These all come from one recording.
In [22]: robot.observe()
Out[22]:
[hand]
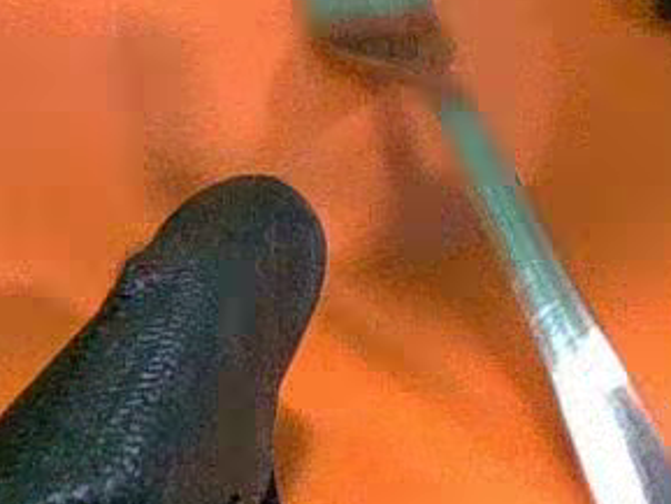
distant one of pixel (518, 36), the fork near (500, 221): pixel (518, 36)
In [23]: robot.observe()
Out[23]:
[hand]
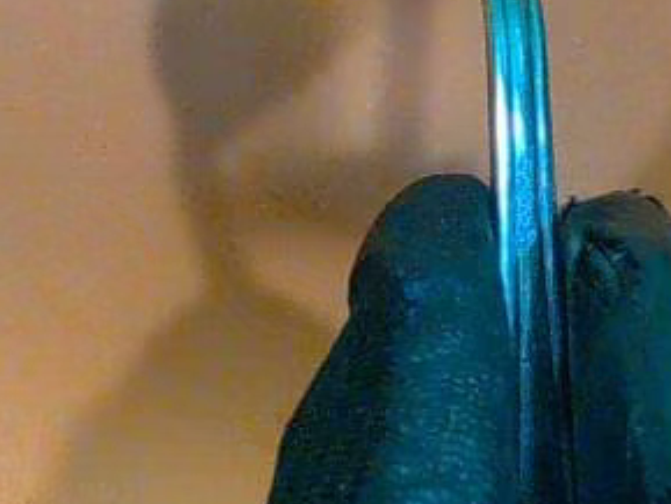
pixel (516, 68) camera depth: 0.10m
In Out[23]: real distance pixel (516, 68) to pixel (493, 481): 0.05m
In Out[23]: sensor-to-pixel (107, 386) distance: 0.11m
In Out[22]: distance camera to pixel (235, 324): 0.08m
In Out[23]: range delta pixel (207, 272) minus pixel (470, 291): 0.05m
